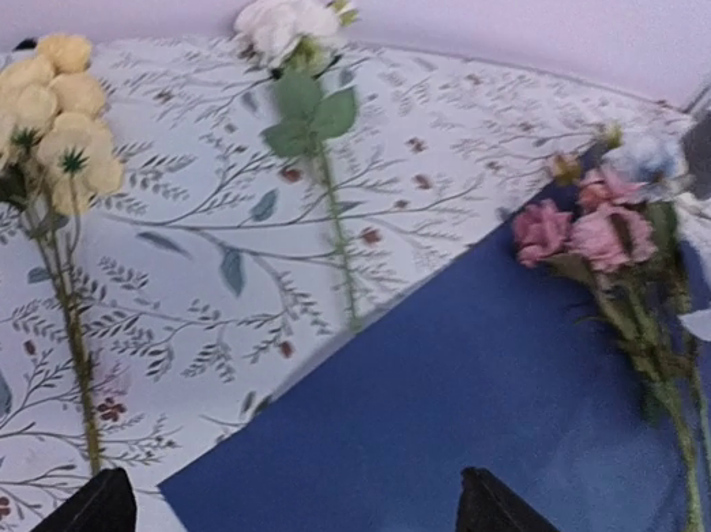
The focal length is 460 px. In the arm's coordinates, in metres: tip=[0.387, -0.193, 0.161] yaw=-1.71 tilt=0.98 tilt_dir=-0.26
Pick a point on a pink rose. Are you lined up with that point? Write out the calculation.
Pink rose: pixel (540, 227)
Spot straight below the gripper: (243, 501)
Offset right in the image ≈ 0.197 m
Offset up in the image ≈ 0.169 m
Image right, in the arm's axes = (cos(yaw), sin(yaw)) = (cos(-1.71), sin(-1.71)) = (-0.139, -0.990)
Image up, in the arm's axes = (-sin(yaw), cos(yaw)) = (0.990, -0.139)
Move = offset right * image right + offset up * image up = 0.197 * (-0.139, -0.990) + 0.169 * (0.990, -0.139) = (0.140, -0.219) m
Goal = tip + move = (0.387, -0.193) + (0.140, -0.219) = (0.527, -0.412) m
Length of the move = sqrt(0.140^2 + (-0.219)^2) = 0.260 m
Lined up (within 0.02 m)? 0.260 >= 0.02, so no
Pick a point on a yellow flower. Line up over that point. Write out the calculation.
Yellow flower: pixel (68, 52)
Spot straight below the gripper: (243, 501)
Offset right in the image ≈ -0.164 m
Offset up in the image ≈ 0.305 m
Image right, in the arm's axes = (cos(yaw), sin(yaw)) = (cos(-1.71), sin(-1.71)) = (-0.139, -0.990)
Image up, in the arm's axes = (-sin(yaw), cos(yaw)) = (0.990, -0.139)
Move = offset right * image right + offset up * image up = -0.164 * (-0.139, -0.990) + 0.305 * (0.990, -0.139) = (0.325, 0.120) m
Goal = tip + move = (0.387, -0.193) + (0.325, 0.120) = (0.712, -0.073) m
Length of the move = sqrt(0.325^2 + 0.120^2) = 0.346 m
Lined up to begin with (within 0.02 m)? 0.346 >= 0.02, so no
